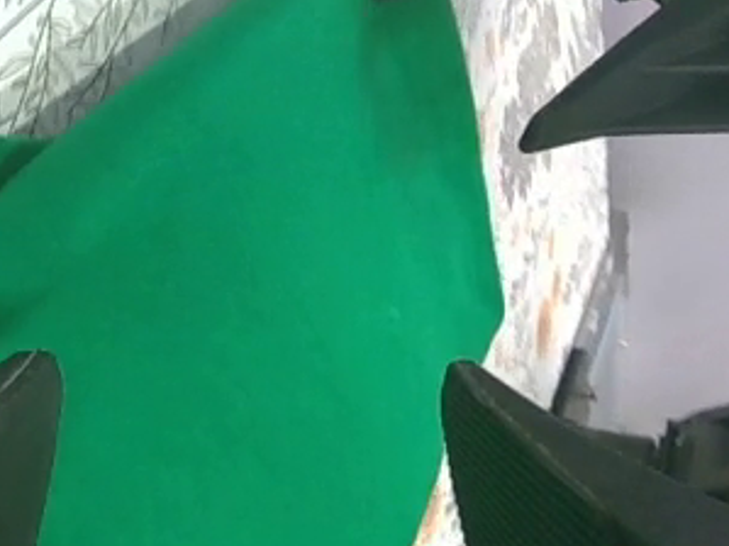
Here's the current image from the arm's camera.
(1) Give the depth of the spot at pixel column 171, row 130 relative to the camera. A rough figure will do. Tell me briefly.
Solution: 19 centimetres, roughly.
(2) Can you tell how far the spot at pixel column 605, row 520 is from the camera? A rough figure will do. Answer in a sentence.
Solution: The spot at pixel column 605, row 520 sits about 9 centimetres away.
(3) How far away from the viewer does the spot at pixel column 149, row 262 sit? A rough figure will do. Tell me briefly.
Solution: About 19 centimetres.
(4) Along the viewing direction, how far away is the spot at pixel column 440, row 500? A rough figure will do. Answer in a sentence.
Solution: I'd say 45 centimetres.
